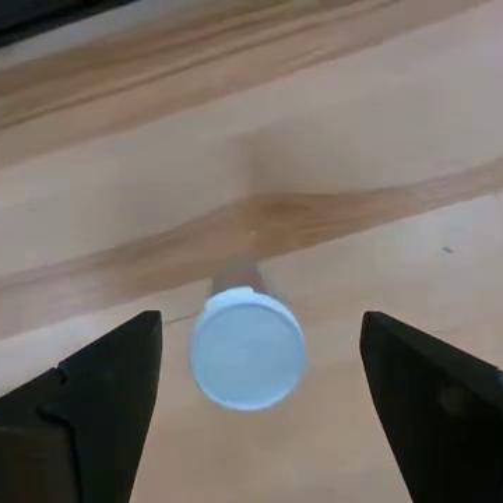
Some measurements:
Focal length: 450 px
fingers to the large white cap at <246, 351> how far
~1.4 cm
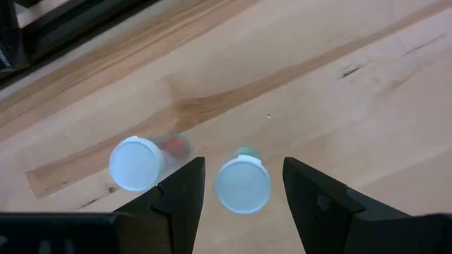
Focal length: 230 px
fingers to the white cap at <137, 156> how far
~5.3 cm
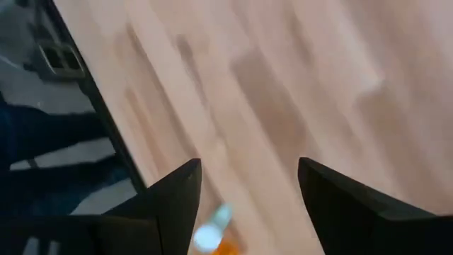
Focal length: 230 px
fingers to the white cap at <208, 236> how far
~16.5 cm
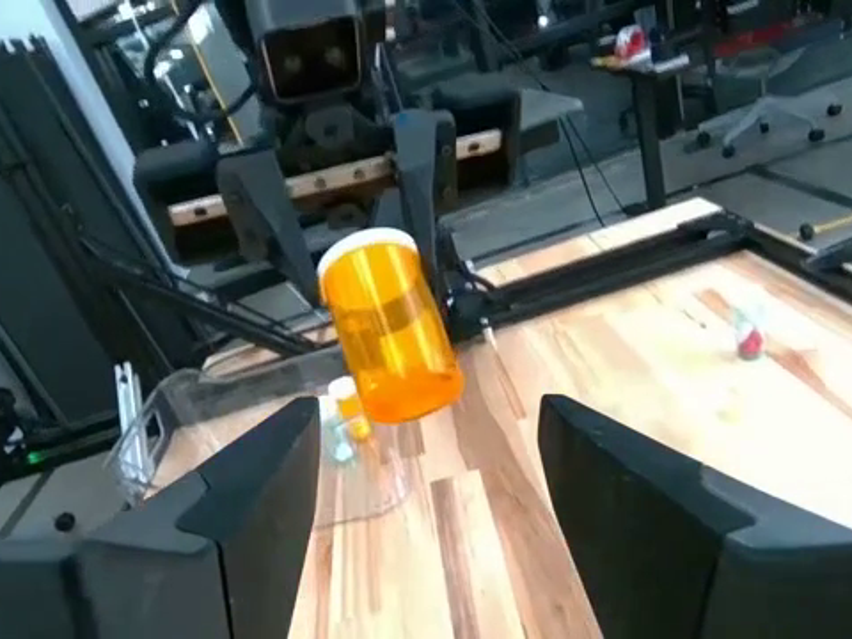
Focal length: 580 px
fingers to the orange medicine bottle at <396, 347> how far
~9.0 cm
